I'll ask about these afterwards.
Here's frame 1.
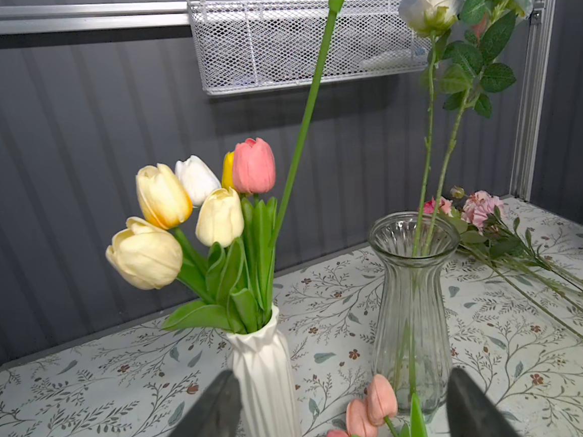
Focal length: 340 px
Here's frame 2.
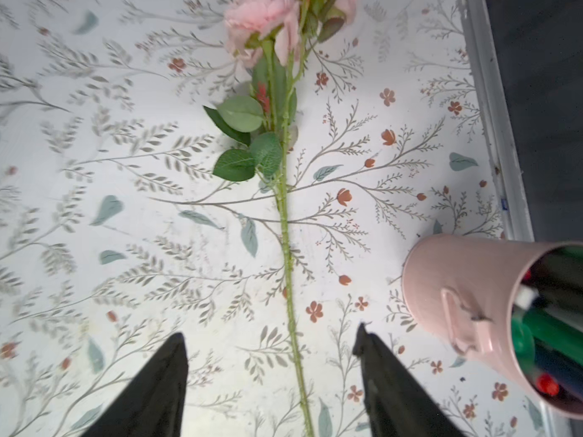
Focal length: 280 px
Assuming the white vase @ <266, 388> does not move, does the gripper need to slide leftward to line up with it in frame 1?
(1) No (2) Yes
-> 2
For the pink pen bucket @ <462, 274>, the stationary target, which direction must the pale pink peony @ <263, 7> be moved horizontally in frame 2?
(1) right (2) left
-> 1
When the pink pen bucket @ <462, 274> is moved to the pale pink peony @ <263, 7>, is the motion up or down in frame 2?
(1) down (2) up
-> 2
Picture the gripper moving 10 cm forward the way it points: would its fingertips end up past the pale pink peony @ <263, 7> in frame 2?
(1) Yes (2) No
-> 2
